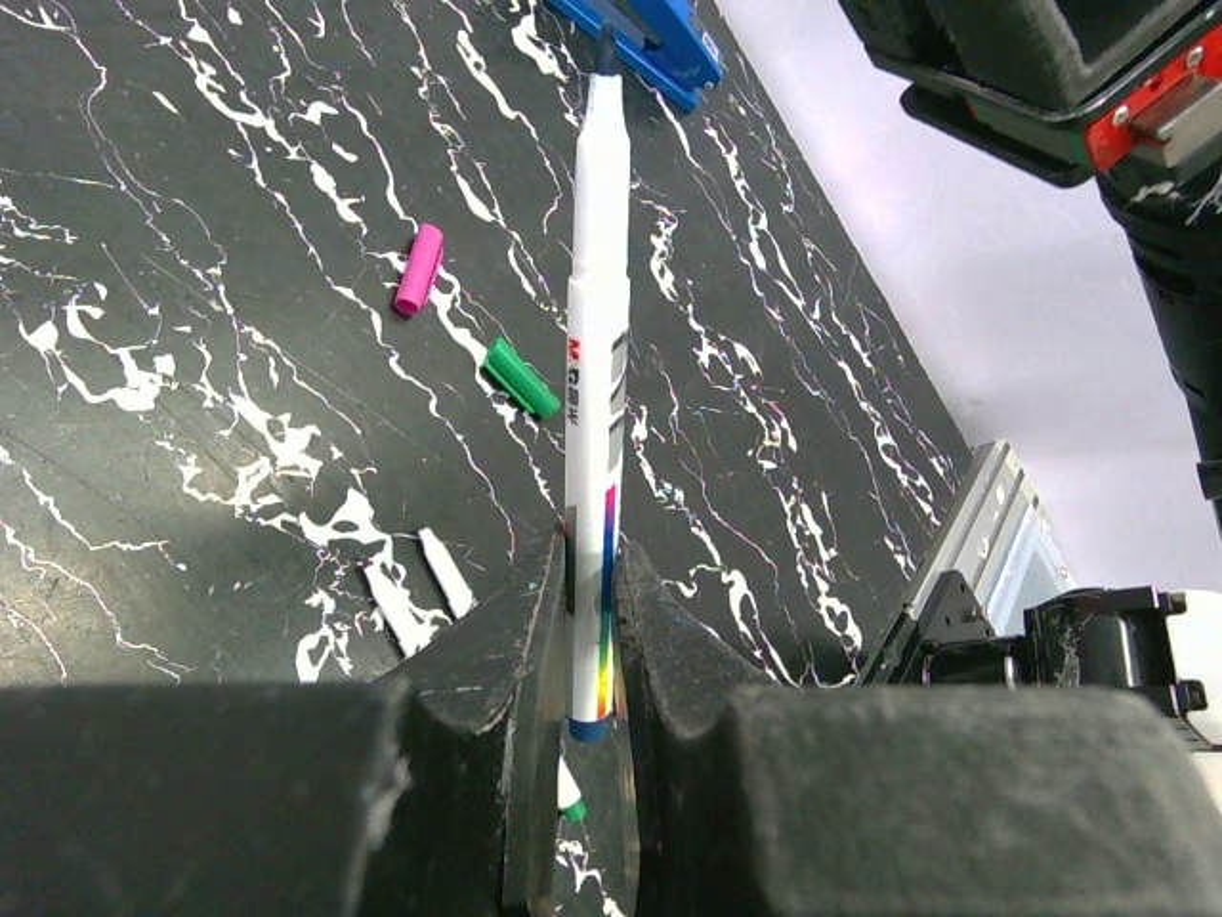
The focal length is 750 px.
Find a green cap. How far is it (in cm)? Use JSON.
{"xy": [506, 367], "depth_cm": 33.4}
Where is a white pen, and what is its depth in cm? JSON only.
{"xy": [600, 186], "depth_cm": 10.6}
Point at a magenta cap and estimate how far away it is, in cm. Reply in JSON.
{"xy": [426, 249], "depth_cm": 32.3}
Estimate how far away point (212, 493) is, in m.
0.25
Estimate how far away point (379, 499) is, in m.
0.29
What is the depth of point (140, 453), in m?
0.24
